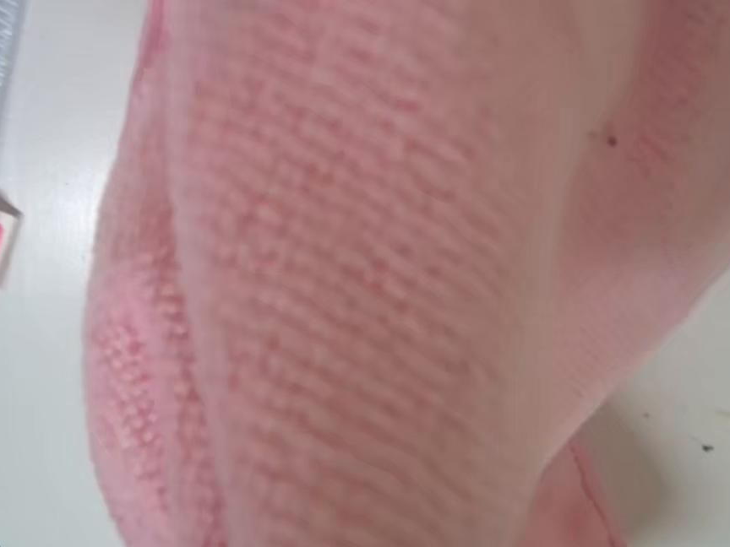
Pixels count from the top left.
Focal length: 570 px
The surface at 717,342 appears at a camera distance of 17 cm.
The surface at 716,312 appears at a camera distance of 17 cm.
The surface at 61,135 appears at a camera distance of 15 cm.
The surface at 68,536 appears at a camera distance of 21 cm.
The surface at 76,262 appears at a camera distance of 17 cm.
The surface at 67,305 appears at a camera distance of 17 cm.
